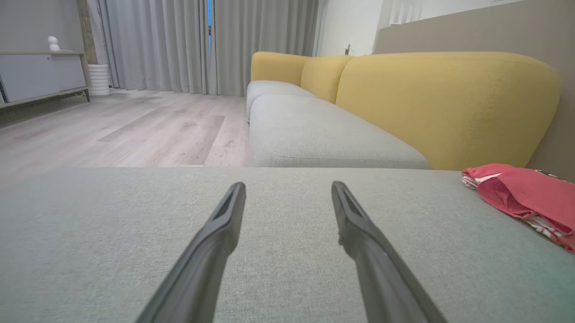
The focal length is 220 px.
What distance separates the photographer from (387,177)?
0.421 meters

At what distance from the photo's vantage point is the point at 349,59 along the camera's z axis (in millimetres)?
1526

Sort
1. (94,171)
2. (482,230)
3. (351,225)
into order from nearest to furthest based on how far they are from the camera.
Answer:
(351,225) < (482,230) < (94,171)

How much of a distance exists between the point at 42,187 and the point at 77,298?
0.248 meters

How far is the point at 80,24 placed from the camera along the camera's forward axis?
2301 mm

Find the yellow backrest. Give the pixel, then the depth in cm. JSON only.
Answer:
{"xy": [440, 103], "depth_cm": 71.8}

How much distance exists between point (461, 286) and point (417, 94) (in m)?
0.803

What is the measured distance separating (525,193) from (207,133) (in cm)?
174.2

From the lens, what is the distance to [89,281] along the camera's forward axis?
176 millimetres

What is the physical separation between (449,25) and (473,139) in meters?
0.777

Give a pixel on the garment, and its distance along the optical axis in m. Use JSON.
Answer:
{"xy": [526, 197], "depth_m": 0.318}

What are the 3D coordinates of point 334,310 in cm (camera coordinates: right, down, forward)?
(3.9, 11.4, 17.7)

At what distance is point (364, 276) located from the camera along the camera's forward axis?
72 millimetres

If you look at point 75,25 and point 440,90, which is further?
point 75,25

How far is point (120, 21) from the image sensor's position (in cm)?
283.9

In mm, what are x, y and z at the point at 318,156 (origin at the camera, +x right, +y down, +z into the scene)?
(86, -40, 607)

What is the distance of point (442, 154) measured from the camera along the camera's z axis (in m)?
0.703

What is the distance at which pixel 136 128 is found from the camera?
5.434 ft

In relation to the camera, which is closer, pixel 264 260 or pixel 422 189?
pixel 264 260
